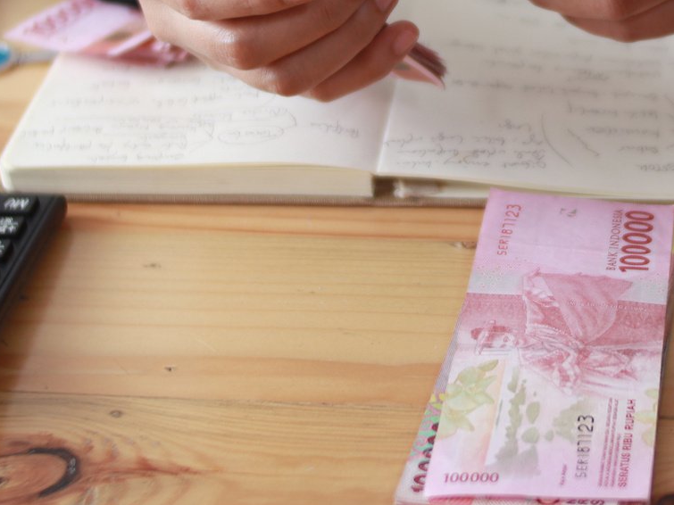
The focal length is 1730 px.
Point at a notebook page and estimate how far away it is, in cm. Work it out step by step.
Location: (187, 122)
Endpoints: (24, 116), (382, 128)
Apparent span = √((382 - 24)² + (128 - 116)²) = 358 px
Physical span ≈ 16.3 cm
Distance = focal length · physical span / apparent span = 1730 · 16.3 / 358 = 78.8 cm
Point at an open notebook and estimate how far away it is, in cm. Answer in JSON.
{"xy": [457, 129], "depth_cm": 77.6}
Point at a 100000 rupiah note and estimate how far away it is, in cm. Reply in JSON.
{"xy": [516, 504], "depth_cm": 60.1}
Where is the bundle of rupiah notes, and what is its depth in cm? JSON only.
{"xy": [553, 368], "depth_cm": 64.7}
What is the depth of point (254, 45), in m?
0.73
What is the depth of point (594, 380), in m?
0.64
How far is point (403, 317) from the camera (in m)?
0.69
